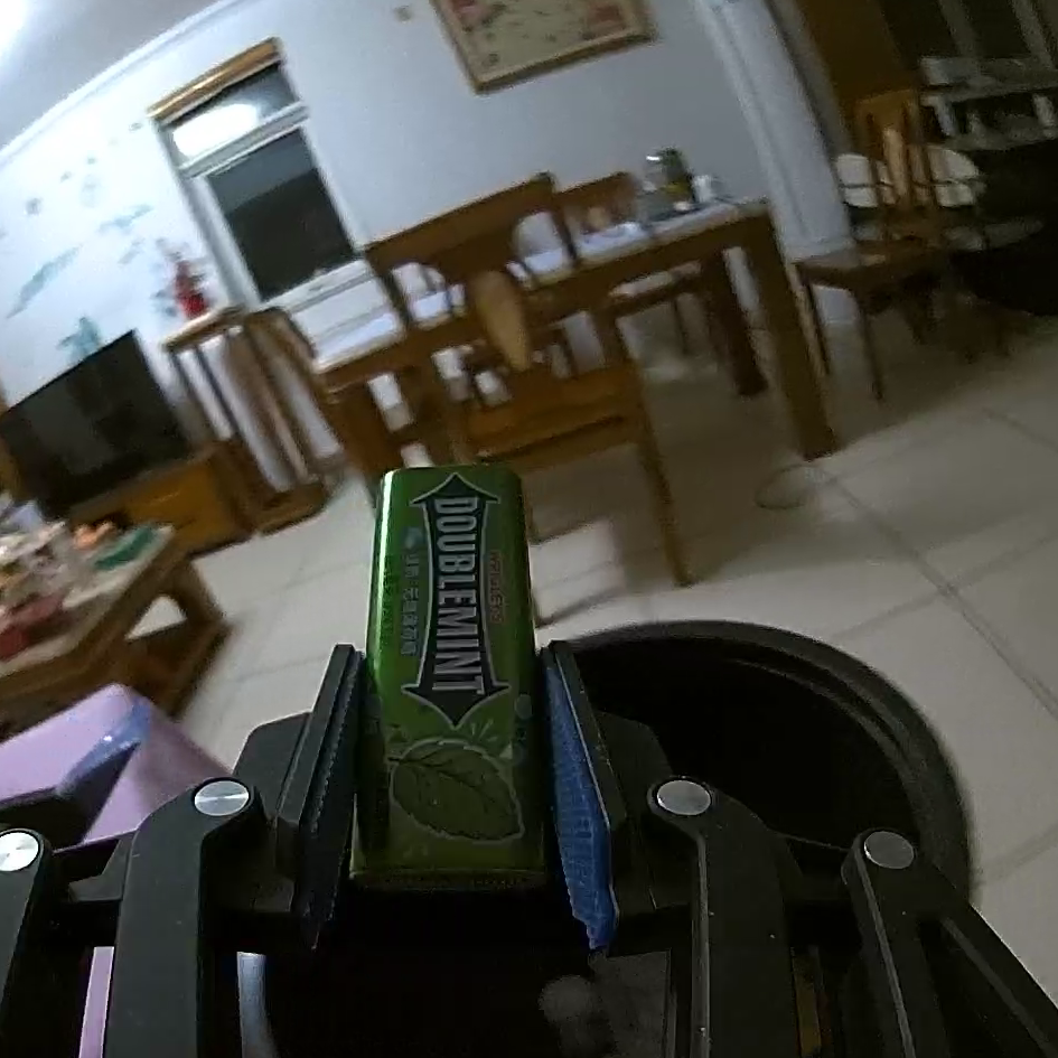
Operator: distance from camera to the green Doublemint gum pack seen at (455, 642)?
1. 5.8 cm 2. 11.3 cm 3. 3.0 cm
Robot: 2
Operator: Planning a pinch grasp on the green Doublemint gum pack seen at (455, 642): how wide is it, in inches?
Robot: 1.1 in
